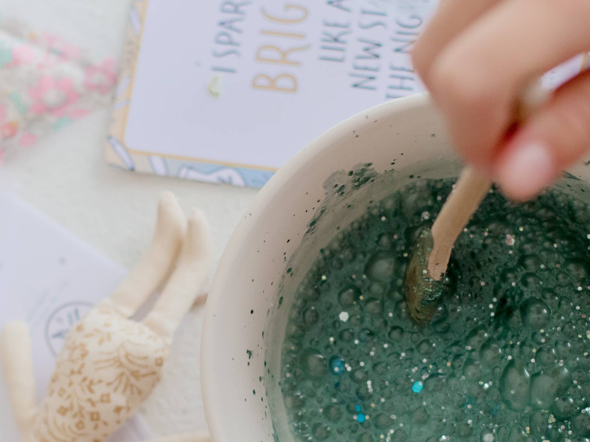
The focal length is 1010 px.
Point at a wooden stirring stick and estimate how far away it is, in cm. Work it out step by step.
Location: (470, 193)
Edge pixels: (428, 276), (539, 82)
Apparent size = √((539 − 428)² + (276 − 82)²) = 224 px
Physical size ≈ 5.7 cm
Depth = focal length × physical size ÷ apparent size = 1010 × 5.7 ÷ 224 = 25.7 cm
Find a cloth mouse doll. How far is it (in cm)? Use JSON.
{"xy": [76, 430], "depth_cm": 34.9}
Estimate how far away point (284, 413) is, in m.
0.31
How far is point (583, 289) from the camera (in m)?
0.30
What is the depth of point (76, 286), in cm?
38.0
